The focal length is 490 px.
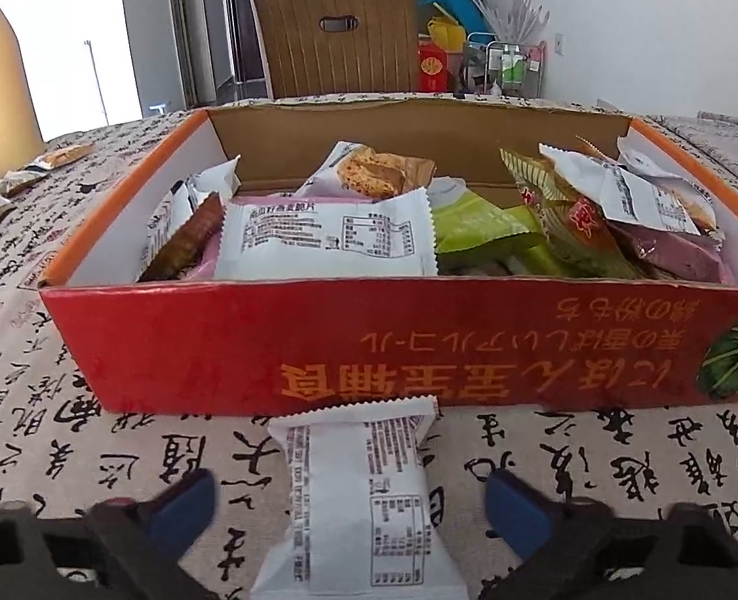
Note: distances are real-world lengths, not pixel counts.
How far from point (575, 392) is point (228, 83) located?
4.548 metres

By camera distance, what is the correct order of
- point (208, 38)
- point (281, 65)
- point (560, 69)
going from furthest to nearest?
point (208, 38) → point (560, 69) → point (281, 65)

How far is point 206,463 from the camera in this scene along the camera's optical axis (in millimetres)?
170

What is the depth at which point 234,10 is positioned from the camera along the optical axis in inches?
151.40

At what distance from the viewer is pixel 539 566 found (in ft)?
0.219

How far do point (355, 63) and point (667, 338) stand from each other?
1.091m

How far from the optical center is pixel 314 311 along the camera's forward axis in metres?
0.150

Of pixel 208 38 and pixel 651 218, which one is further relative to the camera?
pixel 208 38

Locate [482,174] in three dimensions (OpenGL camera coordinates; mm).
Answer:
(84, 95, -354)

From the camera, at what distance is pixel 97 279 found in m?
0.178

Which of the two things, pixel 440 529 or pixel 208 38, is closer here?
pixel 440 529

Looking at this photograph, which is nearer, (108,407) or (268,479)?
(268,479)

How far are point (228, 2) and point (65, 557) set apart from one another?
4.842 m

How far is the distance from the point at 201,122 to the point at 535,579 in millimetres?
329

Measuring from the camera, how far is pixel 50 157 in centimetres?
47.6

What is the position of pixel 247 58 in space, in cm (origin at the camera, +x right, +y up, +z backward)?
(-109.3, 226.5, -407.0)

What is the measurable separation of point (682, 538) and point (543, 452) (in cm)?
10.1

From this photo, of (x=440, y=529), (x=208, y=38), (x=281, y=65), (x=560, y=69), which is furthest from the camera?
(x=208, y=38)

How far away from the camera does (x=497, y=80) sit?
5.949 ft

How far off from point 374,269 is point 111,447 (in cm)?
12.8

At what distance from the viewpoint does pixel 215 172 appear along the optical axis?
23.0 centimetres

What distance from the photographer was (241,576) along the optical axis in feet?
0.443

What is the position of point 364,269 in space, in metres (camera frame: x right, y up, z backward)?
(-0.001, 0.011, -0.174)
